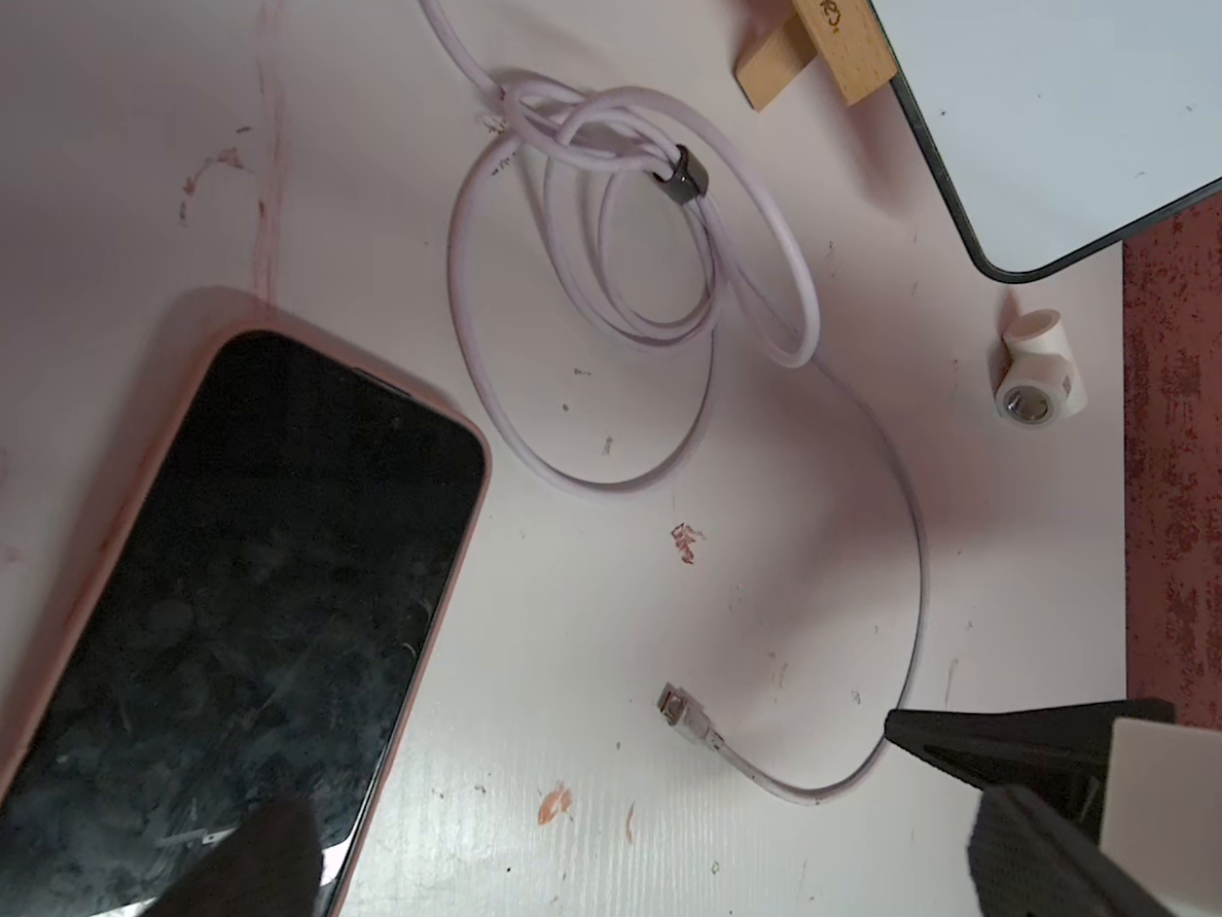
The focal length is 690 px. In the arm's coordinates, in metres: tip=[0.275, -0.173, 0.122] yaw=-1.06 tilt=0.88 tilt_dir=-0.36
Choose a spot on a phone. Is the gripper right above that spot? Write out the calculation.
Phone: pixel (246, 654)
Where the gripper would land: (363, 669)
Gap right in the picture ~ -0.026 m
Gap up in the picture ~ 0.007 m
Picture right, in the arm's axes = (cos(yaw), sin(yaw)) = (cos(-1.06), sin(-1.06)) = (0.489, -0.872)
Picture up, in the arm's axes = (-sin(yaw), cos(yaw)) = (0.872, 0.489)
Move = gap right * picture right + gap up * picture up = -0.026 * (0.489, -0.872) + 0.007 * (0.872, 0.489) = (-0.007, 0.026) m
Target = tip + move = (0.275, -0.173) + (-0.007, 0.026) = (0.268, -0.147) m
Length of the move = sqrt((-0.007)**2 + 0.026**2) = 0.027 m
Lined up (within 0.02 m)? 0.027 >= 0.02, so no
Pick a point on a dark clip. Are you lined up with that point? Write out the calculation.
Dark clip: pixel (685, 186)
Where the gripper would land: (363, 669)
Gap right in the picture ~ 0.105 m
Gap up in the picture ~ 0.138 m
Picture right, in the arm's axes = (cos(yaw), sin(yaw)) = (cos(-1.06), sin(-1.06)) = (0.489, -0.872)
Picture up, in the arm's axes = (-sin(yaw), cos(yaw)) = (0.872, 0.489)
Move = gap right * picture right + gap up * picture up = 0.105 * (0.489, -0.872) + 0.138 * (0.872, 0.489) = (0.172, -0.024) m
Target = tip + move = (0.275, -0.173) + (0.172, -0.024) = (0.447, -0.197) m
Length of the move = sqrt(0.172**2 + (-0.024)**2) = 0.174 m
Lined up (within 0.02 m)? 0.174 >= 0.02, so no
